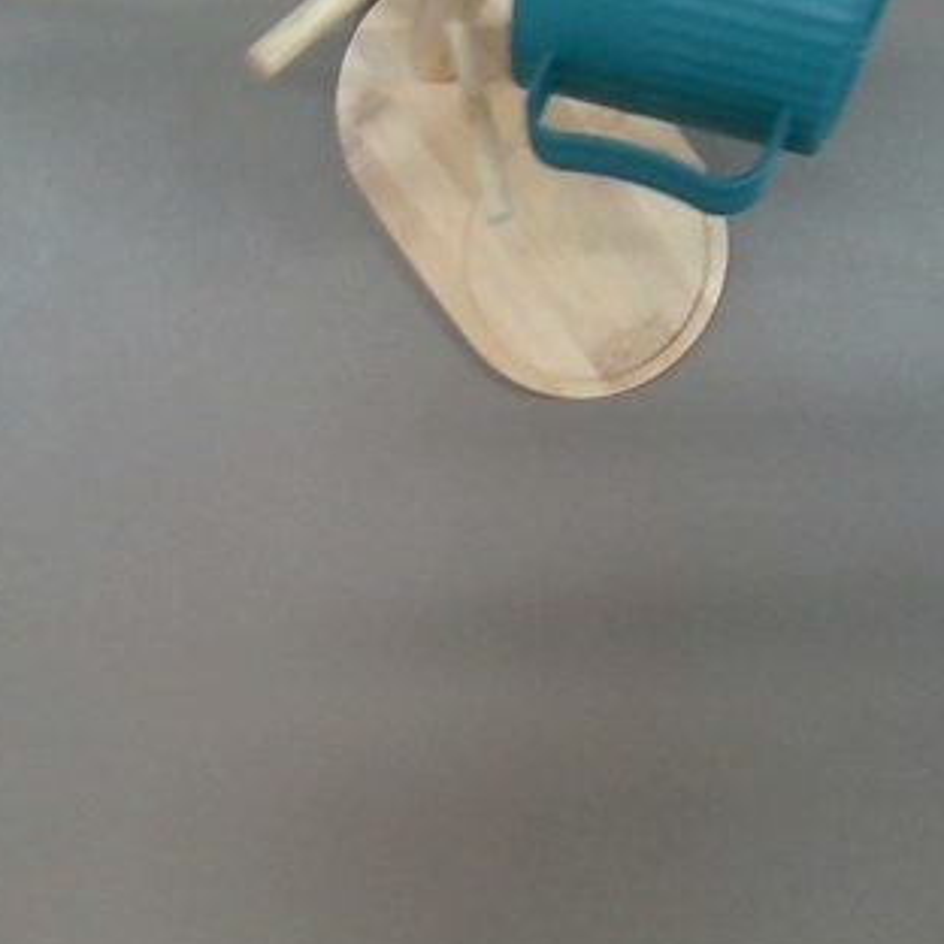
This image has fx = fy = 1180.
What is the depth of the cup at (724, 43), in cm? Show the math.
Physical size ~ 9.9 cm
Endpoints: (512, 43), (866, 43)
Size in the image = 866 - 512 = 354 px
Depth = focal length * physical size / size in the image = 1180 * 9.9 / 354 = 33.0 cm
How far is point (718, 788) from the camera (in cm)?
64.0
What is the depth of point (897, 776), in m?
0.64
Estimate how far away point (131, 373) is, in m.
0.58
